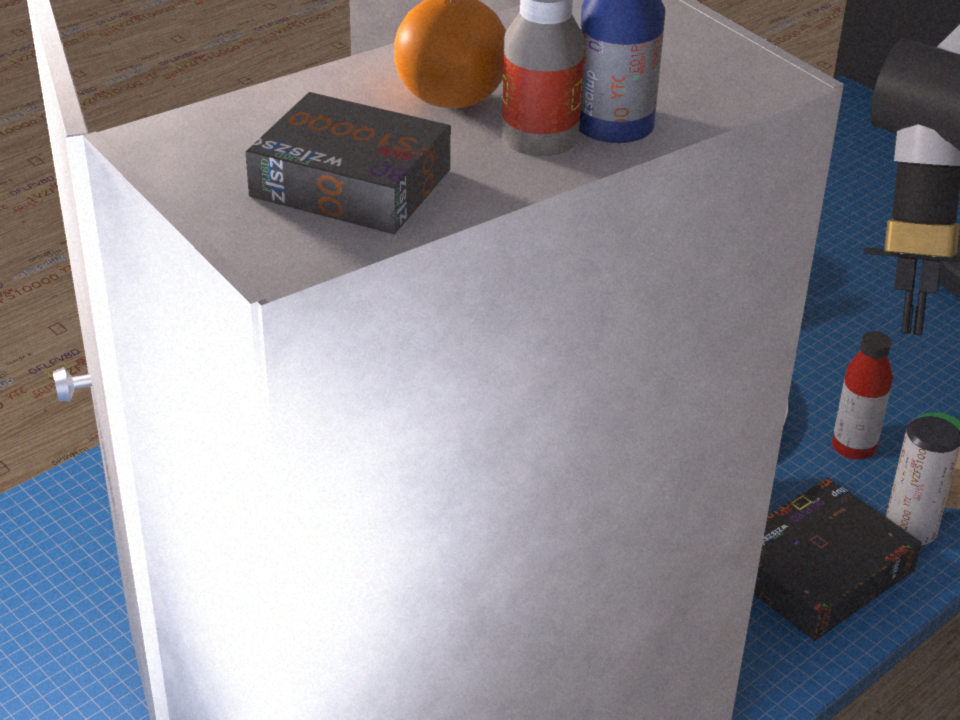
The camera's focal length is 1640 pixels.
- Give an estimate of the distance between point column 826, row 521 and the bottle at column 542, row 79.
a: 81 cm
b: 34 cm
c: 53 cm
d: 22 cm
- a
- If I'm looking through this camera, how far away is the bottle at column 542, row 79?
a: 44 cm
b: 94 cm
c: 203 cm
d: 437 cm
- b
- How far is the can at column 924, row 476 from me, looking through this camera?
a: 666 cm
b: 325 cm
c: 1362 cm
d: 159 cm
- d
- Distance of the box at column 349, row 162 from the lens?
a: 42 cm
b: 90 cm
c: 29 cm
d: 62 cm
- b
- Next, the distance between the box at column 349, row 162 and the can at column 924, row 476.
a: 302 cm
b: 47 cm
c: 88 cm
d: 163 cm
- c
